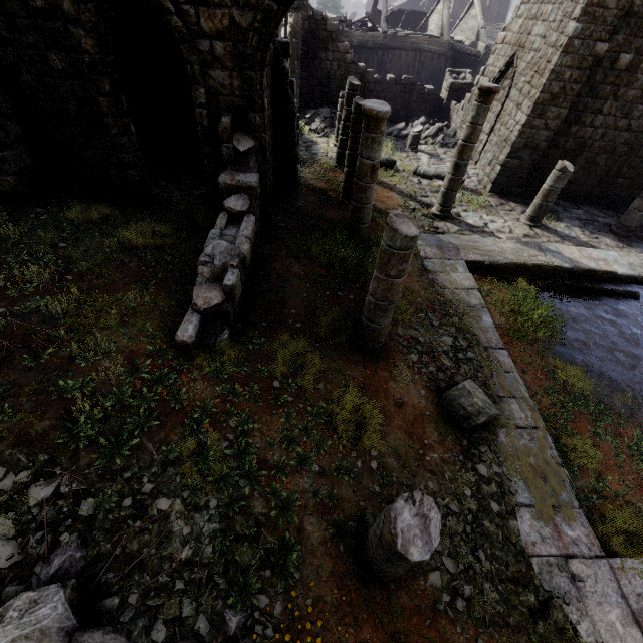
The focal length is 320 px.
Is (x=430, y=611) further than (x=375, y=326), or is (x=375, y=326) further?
(x=375, y=326)

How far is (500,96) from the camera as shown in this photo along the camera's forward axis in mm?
14438

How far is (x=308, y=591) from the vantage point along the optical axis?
3.54m

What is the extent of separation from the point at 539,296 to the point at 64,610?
36.7ft

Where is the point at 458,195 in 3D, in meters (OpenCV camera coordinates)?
(5.45, -5.01, 12.78)

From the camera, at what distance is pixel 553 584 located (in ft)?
14.0

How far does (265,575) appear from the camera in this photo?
3490 millimetres

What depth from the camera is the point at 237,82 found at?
6055 millimetres

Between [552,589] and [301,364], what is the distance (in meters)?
4.52

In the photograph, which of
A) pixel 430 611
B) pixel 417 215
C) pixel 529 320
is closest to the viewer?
pixel 430 611

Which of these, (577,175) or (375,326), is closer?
(375,326)

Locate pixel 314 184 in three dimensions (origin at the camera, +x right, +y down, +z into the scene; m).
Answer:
(-0.24, -5.12, 11.99)

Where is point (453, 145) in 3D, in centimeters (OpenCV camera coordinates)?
(715, -955, 1741)

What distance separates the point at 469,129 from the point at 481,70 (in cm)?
950

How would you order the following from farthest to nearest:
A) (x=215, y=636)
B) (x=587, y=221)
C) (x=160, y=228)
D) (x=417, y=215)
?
1. (x=587, y=221)
2. (x=417, y=215)
3. (x=160, y=228)
4. (x=215, y=636)

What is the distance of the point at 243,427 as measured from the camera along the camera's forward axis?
4172 mm

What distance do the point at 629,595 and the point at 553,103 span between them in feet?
45.7

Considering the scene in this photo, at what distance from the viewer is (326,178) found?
12.4m

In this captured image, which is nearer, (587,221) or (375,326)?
(375,326)

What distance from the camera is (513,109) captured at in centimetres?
1243

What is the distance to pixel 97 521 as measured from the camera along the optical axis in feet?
11.1

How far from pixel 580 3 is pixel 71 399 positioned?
16147 mm

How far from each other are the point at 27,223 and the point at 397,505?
8108 millimetres
